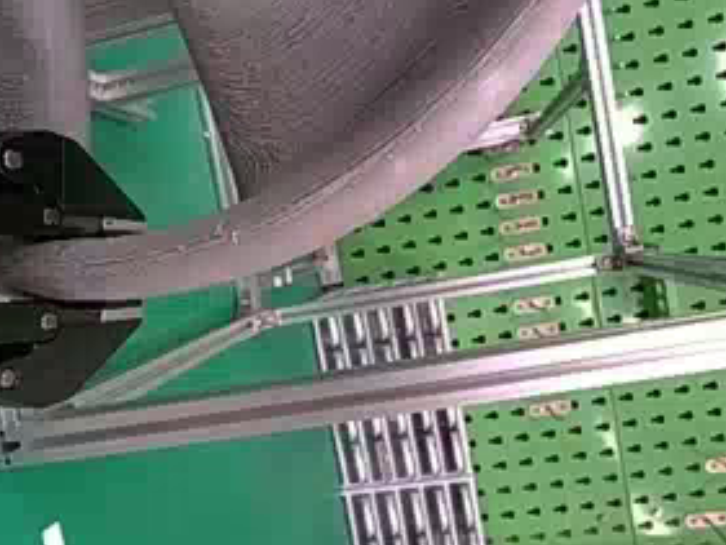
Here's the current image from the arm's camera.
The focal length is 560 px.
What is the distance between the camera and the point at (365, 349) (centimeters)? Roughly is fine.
The point at (365, 349) sits about 93 centimeters away.
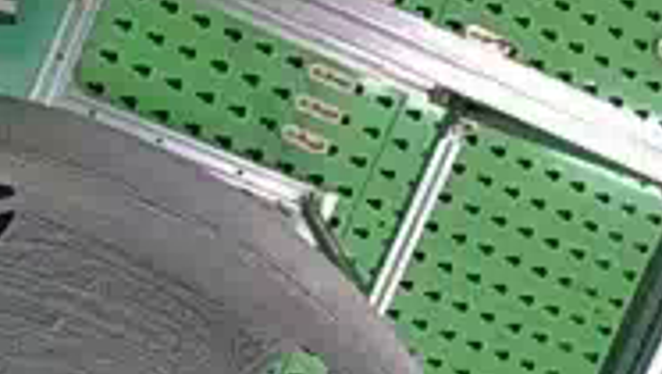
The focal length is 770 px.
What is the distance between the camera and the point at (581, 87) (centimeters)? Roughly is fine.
The point at (581, 87) sits about 121 centimeters away.
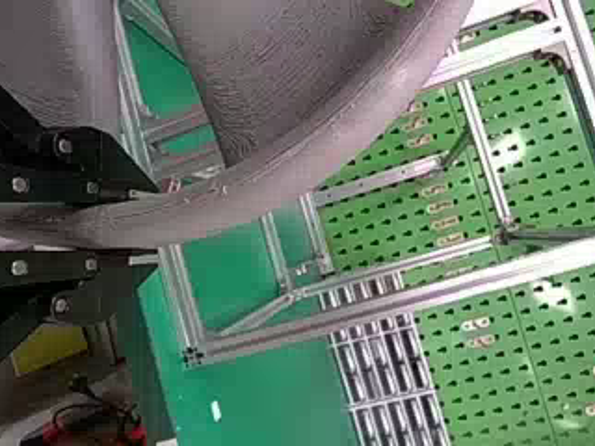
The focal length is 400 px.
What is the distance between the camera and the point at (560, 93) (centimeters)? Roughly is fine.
The point at (560, 93) sits about 107 centimeters away.
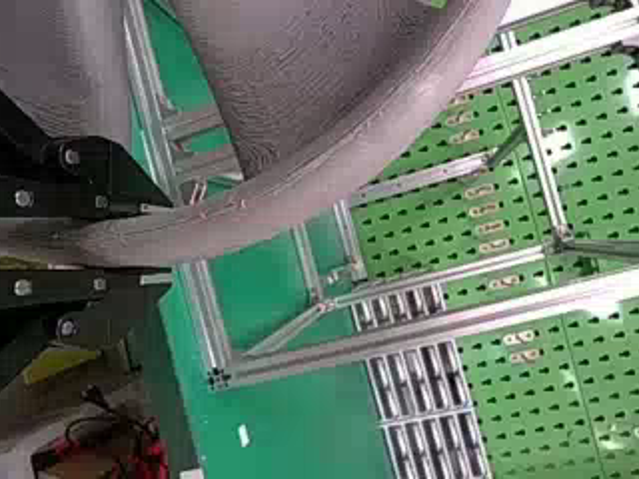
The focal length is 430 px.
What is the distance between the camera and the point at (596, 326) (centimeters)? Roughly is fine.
The point at (596, 326) sits about 105 centimeters away.
